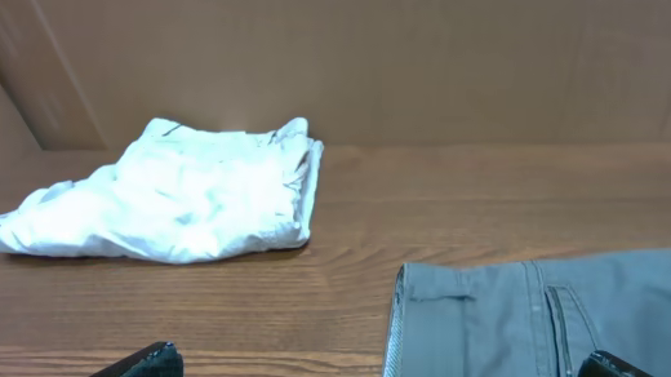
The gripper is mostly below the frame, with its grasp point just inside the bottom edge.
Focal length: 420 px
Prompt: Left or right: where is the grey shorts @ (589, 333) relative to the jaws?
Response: Right.

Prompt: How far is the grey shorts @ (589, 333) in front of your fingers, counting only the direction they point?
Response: About 15.4 centimeters.

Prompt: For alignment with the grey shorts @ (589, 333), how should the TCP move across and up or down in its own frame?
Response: Right: 14.4 centimeters, then down: 12.8 centimeters.

